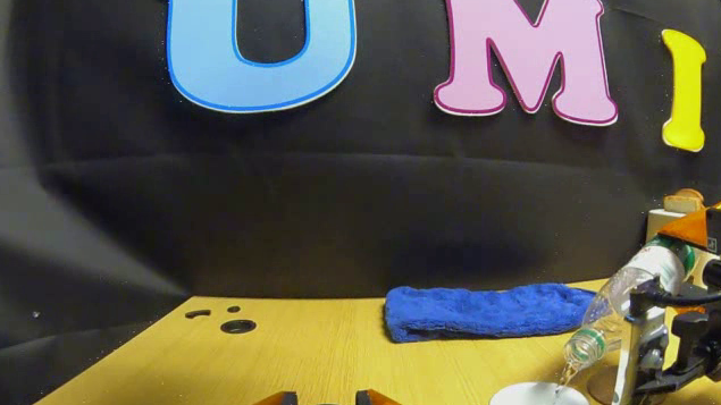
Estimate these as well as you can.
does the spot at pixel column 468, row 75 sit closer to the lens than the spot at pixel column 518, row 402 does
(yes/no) no
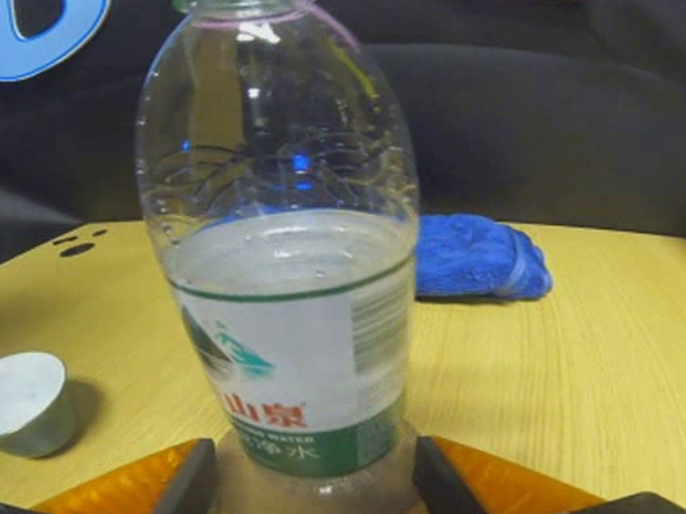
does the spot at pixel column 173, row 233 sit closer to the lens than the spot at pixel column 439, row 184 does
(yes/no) yes
